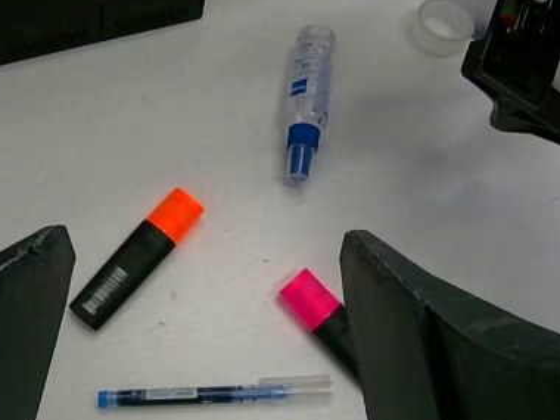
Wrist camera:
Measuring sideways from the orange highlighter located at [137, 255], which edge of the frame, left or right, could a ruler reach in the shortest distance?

left

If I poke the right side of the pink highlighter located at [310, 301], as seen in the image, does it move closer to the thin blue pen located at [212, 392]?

yes

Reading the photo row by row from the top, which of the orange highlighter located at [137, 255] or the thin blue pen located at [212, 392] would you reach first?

the orange highlighter

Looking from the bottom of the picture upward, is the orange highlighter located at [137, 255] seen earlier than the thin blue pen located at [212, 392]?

no

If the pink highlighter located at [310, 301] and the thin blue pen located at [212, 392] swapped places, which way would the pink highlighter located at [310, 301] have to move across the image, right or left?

left

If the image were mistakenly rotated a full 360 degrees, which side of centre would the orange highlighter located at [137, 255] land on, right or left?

left

